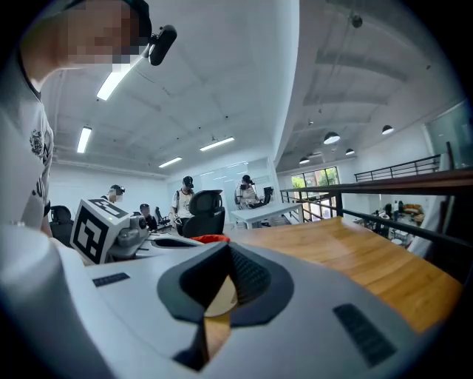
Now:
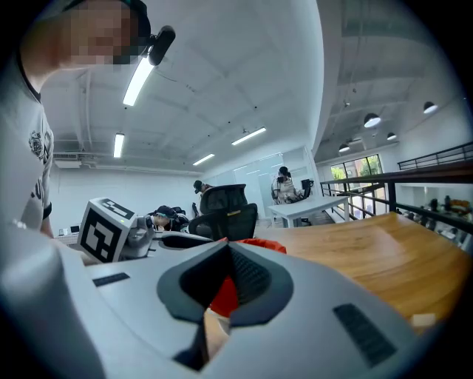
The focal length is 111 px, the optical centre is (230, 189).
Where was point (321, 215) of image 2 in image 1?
[280, 219]
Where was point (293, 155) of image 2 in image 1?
[257, 164]
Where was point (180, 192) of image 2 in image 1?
[143, 194]
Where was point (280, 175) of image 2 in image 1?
[243, 182]
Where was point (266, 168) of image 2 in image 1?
[232, 175]
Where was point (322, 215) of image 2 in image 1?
[281, 219]
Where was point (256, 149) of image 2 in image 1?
[223, 156]
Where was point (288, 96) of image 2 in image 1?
[258, 110]
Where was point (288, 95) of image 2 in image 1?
[258, 110]
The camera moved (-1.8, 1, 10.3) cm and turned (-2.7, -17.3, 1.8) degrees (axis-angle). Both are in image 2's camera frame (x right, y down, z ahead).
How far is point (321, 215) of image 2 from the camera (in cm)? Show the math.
Match in image 1: (280, 219)
Lens distortion: too large to triangulate
Depth ≈ 268.2 cm
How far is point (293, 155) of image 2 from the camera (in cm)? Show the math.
Match in image 1: (257, 164)
Lens distortion: too large to triangulate
Depth ≈ 384.7 cm
